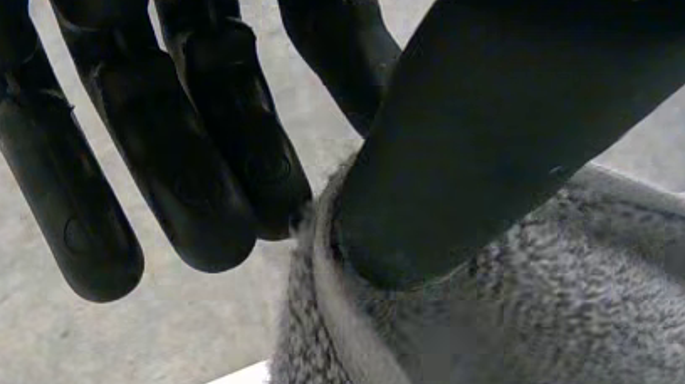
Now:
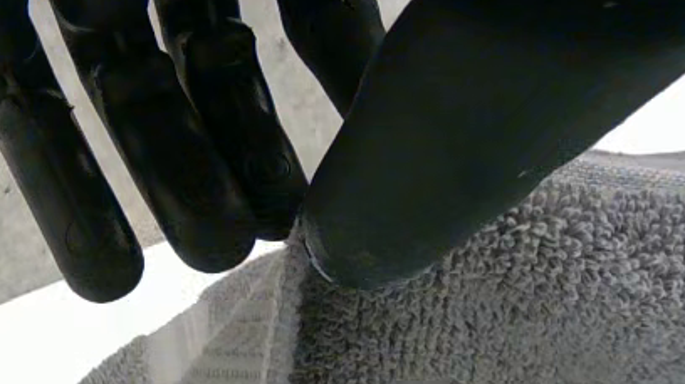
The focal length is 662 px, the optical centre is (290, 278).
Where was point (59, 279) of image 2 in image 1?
out of view
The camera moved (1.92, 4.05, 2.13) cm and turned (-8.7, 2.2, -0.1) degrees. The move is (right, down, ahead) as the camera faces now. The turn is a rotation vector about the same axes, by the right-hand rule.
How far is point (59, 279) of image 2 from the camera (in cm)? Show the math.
Match in image 1: out of view, so can't triangulate
Depth by eye ≈ 65.6 cm
